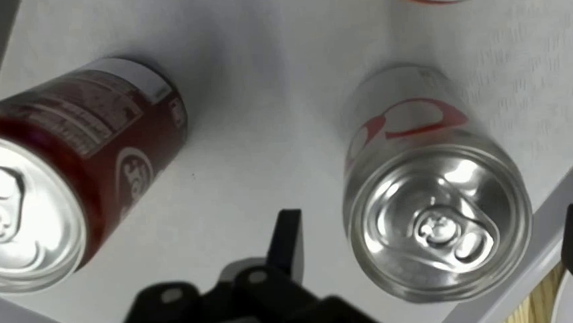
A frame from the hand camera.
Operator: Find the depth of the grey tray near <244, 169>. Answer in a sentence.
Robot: Seen from the camera, the grey tray near <244, 169> lies at a depth of 25.4 centimetres.
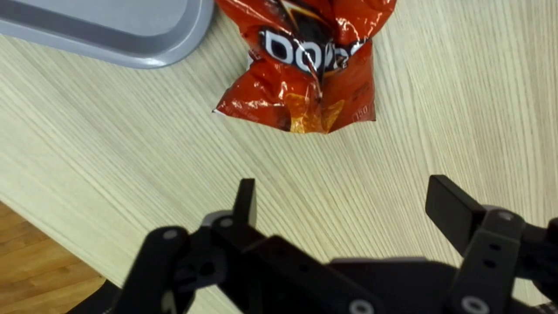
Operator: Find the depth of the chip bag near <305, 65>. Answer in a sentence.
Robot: Seen from the camera, the chip bag near <305, 65> lies at a depth of 17.4 centimetres.
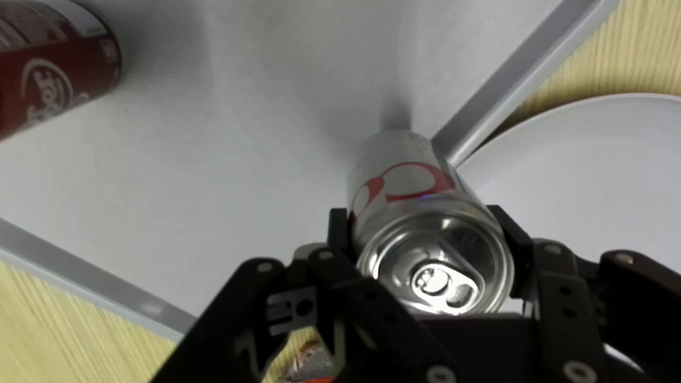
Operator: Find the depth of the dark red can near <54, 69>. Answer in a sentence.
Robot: Seen from the camera, the dark red can near <54, 69> lies at a depth of 17.0 centimetres.
